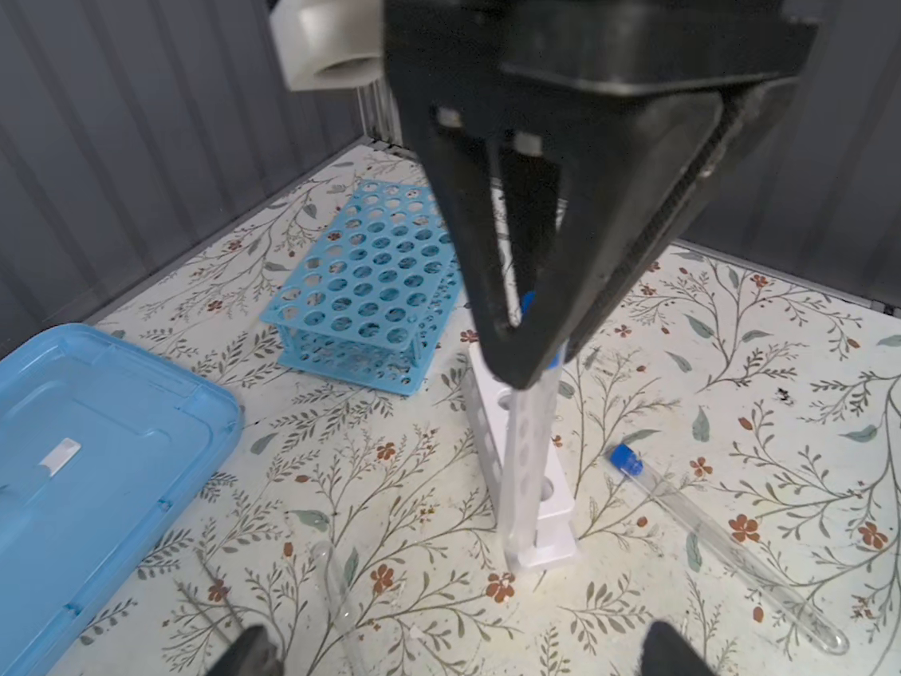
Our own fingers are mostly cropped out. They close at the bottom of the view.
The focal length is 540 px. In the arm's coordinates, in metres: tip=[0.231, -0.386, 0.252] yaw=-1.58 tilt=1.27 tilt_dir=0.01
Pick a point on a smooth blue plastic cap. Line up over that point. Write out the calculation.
Smooth blue plastic cap: at (626, 459)
Going straight down, the gripper lands: below the picture
Error right in the picture: about 0.109 m
Error up in the picture: about 0.187 m
Picture right, in the arm's axes = (cos(yaw), sin(yaw)) = (cos(-1.58), sin(-1.58)) = (-0.009, -1.000)
Picture up, in the arm's axes = (-sin(yaw), cos(yaw)) = (1.000, -0.009)
Move = error right * picture right + error up * picture up = 0.109 * (-0.009, -1.000) + 0.187 * (1.000, -0.009) = (0.186, -0.111) m
New position = tip + move = (0.231, -0.386) + (0.186, -0.111) = (0.417, -0.497) m
Length of the move = sqrt(0.186^2 + (-0.111)^2) = 0.217 m
Already lined up (within 0.02 m)? 0.217 >= 0.02, so no
